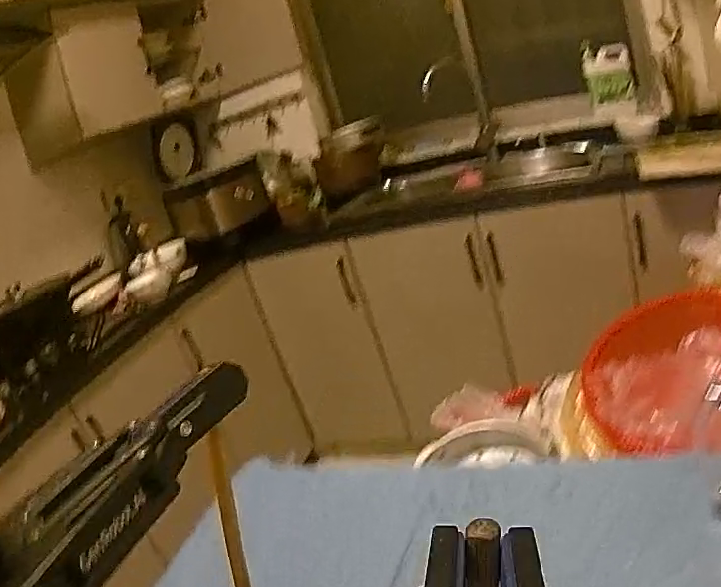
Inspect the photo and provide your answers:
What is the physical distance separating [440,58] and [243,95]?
2.389 feet

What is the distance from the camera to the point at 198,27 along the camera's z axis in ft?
6.968

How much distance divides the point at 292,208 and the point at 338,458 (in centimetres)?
84.3

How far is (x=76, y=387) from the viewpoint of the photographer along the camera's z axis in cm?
122.5

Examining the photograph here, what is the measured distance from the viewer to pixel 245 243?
181.7 centimetres

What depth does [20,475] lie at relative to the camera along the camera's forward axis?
105.0cm

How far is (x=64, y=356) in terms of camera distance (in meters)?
1.371

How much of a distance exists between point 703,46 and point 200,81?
68.48 inches

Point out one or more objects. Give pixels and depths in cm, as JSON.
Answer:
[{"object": "cloth", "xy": [584, 524], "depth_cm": 49.6}, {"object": "red basket", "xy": [694, 374], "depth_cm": 69.2}]

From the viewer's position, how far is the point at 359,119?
2.174 m

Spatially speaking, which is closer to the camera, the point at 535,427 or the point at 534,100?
the point at 535,427

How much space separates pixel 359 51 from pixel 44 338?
1.393m

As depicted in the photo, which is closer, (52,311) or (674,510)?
(674,510)

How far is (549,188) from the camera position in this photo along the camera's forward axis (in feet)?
4.557

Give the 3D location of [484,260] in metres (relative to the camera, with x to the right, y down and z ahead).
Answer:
(0.308, -0.086, 1.522)

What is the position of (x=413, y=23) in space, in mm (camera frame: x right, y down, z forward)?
(146, -932, 1960)

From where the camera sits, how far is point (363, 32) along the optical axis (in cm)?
203.5

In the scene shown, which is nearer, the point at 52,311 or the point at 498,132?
the point at 52,311
